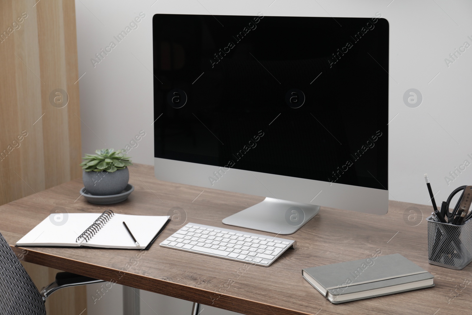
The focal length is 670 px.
1. From the camera, how far is the white computer keyboard near (228, 243)? (Unit: m) Leave out the unit.
1.42
2. From the camera, how far is the closed gray notebook near (367, 278)? (Unit: m) Leave out the unit.
1.25
3. From the camera, how far is the monitor silver stand near (273, 215)? (Unit: m) Leave out the unit.
1.58
4. From the camera, how far is the open spiral notebook near (95, 231)? (Unit: m) Leave out the unit.
1.48
5. From the camera, how far is the blank notebook page near (122, 236)? (Unit: m) Leave out the unit.
1.45
